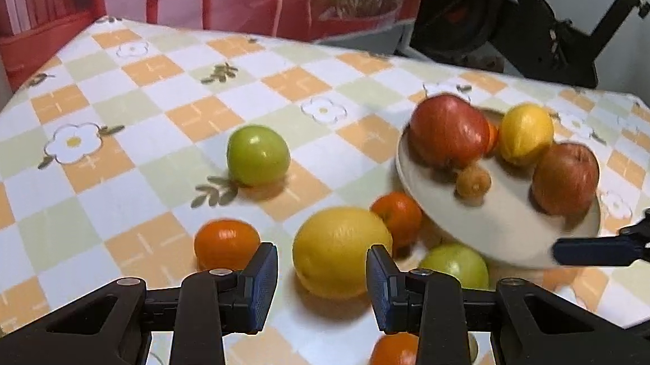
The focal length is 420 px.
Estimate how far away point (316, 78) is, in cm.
44.9
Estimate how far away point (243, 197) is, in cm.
30.8
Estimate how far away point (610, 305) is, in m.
0.261
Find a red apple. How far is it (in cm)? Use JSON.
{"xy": [449, 128], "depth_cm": 32.2}
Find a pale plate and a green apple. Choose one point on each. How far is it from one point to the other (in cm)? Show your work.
Pale plate: at (485, 224), depth ≈ 31.2 cm
Green apple: at (257, 154), depth ≈ 29.5 cm
Offset across the image ≈ 18.4 cm
Depth offset = 31.2 - 29.5 = 1.7 cm
Distance = sqrt(offset across the image^2 + depth offset^2) = sqrt(18.4^2 + 1.7^2) = 18.5 cm
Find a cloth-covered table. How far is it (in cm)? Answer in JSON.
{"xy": [148, 89], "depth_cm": 39.8}
